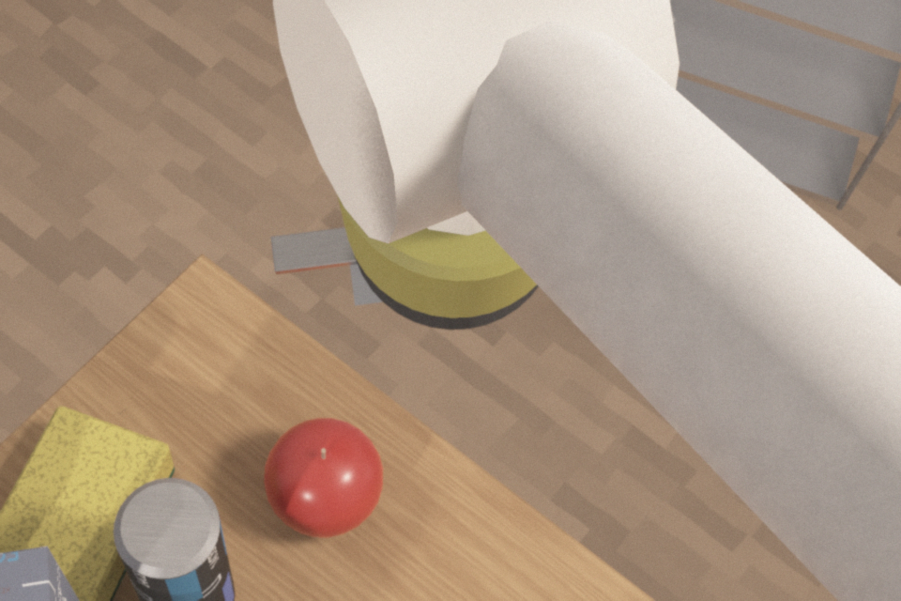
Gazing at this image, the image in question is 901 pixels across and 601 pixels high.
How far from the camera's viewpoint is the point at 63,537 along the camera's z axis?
77.6 cm

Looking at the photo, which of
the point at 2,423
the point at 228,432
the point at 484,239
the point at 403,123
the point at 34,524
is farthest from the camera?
the point at 2,423

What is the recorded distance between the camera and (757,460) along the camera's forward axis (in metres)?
0.23

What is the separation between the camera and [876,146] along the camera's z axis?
5.901ft

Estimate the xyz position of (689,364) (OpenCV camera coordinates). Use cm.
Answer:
(4.1, 1.1, 23.6)

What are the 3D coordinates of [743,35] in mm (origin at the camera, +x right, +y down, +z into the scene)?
(400, -362, 1852)

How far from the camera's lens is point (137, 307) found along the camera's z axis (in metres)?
1.78

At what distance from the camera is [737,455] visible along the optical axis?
234 mm

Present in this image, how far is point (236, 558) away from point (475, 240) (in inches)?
19.97

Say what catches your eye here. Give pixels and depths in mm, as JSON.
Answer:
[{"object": "can", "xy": [174, 543], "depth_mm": 680}]

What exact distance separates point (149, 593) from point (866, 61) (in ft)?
4.70

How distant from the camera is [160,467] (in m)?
0.80

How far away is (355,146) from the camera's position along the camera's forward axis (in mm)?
281

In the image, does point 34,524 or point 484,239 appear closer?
point 484,239

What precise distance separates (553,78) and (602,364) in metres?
1.55

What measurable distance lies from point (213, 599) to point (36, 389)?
3.439ft

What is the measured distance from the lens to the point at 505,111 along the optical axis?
260 mm

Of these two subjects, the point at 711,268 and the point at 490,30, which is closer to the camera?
the point at 711,268
